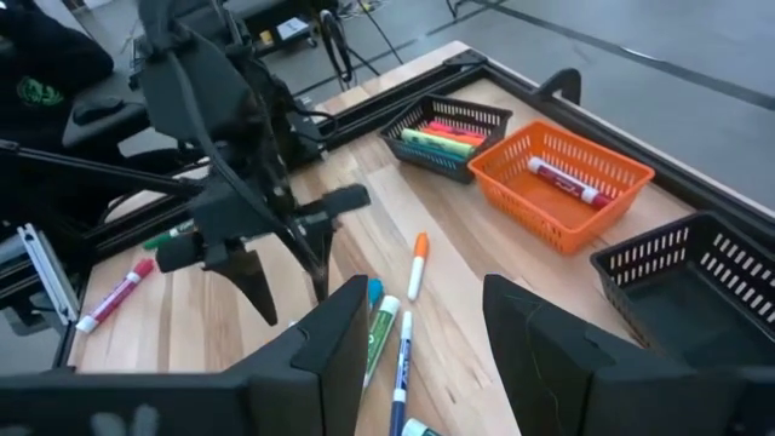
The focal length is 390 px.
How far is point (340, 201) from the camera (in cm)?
31.6
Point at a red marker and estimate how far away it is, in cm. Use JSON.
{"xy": [90, 321], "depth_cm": 51.0}
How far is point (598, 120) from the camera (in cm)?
51.6
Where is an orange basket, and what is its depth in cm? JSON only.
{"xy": [530, 211], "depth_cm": 39.3}
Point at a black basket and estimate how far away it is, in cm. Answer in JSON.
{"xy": [480, 119], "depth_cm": 54.3}
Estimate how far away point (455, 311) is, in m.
0.391
